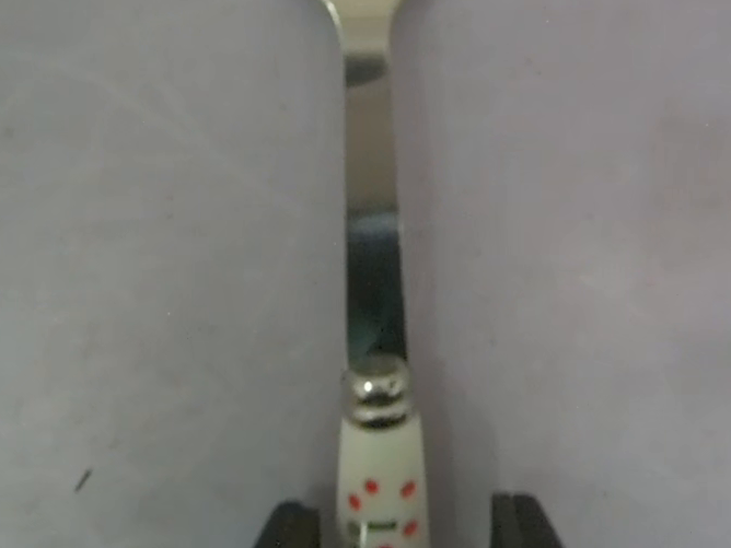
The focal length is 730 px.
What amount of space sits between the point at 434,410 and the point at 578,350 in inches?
0.80

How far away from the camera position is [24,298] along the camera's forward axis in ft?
0.30

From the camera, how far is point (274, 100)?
0.282 ft

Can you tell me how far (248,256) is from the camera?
0.303 ft

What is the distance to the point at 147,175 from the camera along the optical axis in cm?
8.8

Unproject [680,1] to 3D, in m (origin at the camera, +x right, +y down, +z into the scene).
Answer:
(0.039, -0.031, 0.084)

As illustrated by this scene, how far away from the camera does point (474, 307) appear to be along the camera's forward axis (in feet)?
0.32

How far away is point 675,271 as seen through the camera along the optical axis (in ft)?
0.32

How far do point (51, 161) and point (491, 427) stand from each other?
0.06 metres

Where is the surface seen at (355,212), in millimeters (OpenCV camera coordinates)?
(-1, -7, 90)

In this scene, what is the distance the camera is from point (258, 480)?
0.338 ft

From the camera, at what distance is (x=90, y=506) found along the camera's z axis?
103 millimetres

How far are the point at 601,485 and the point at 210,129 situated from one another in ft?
0.23

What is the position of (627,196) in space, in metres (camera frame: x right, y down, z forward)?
(0.034, -0.010, 0.092)

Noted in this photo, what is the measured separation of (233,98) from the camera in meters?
0.09

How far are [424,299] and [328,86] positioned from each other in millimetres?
28

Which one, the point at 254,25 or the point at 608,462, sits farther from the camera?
the point at 608,462

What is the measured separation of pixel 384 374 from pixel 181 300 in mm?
26
